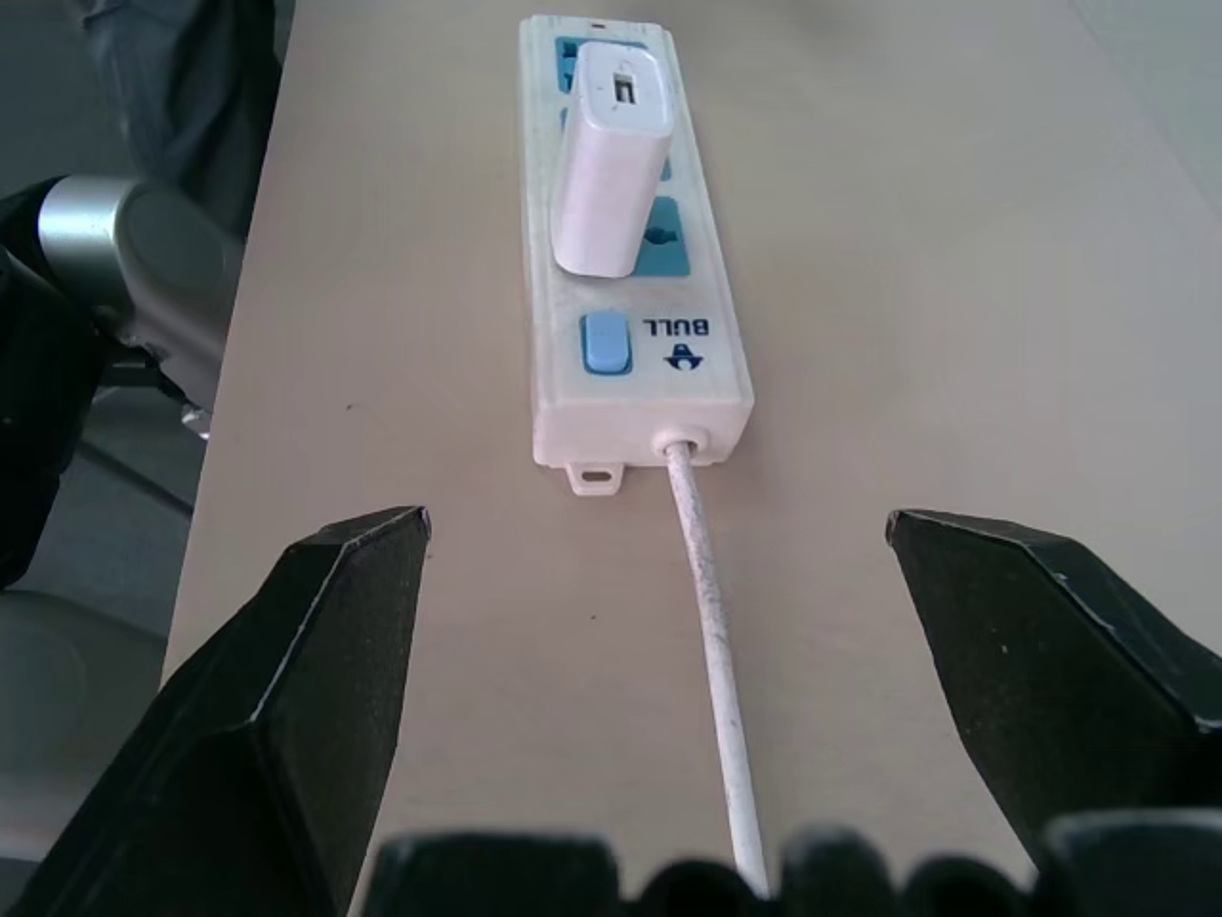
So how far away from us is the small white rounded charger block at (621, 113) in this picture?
17.1 centimeters.
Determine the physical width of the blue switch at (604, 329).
1.1 centimeters.
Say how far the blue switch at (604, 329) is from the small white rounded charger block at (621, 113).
5.0 centimeters.
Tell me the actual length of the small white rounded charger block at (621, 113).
5.5 centimeters.
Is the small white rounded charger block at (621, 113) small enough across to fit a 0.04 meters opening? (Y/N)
Y.
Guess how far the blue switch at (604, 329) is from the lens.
18.8 centimeters.
